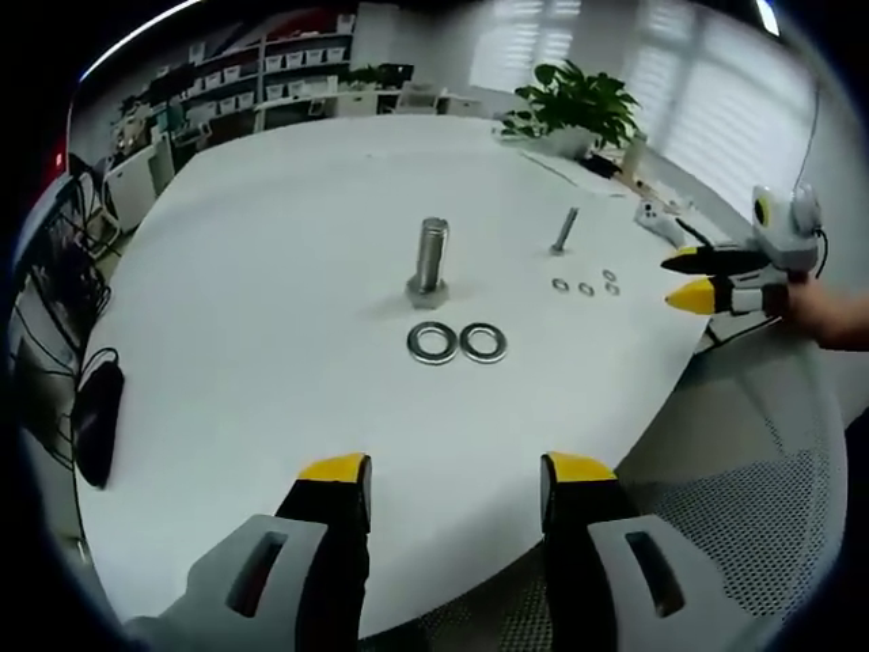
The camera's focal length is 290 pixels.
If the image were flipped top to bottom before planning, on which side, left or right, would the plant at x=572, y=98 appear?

right

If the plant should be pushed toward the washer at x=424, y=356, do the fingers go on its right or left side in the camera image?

right

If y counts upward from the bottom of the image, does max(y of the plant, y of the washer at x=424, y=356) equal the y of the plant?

yes

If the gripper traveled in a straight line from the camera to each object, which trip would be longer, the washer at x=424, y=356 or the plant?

the plant

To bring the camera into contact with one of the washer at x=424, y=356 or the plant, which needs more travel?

the plant

